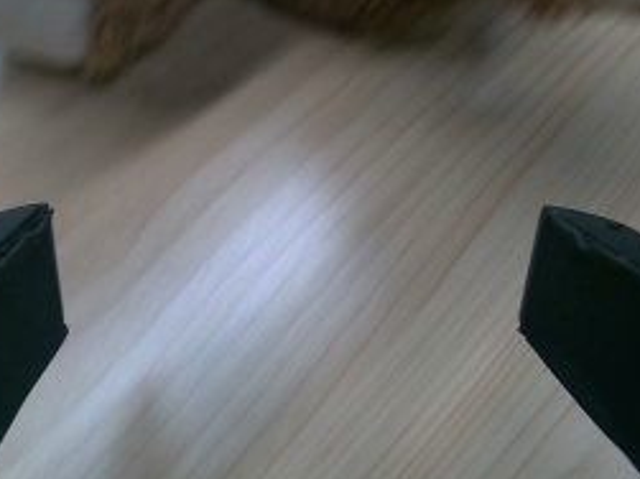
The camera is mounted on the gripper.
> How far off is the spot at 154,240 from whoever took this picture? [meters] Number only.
0.146
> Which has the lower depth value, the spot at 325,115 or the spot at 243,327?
spot at 243,327
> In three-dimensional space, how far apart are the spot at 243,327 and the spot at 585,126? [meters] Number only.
0.126
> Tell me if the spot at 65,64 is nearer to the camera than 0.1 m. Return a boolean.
False
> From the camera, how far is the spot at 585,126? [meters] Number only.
0.185
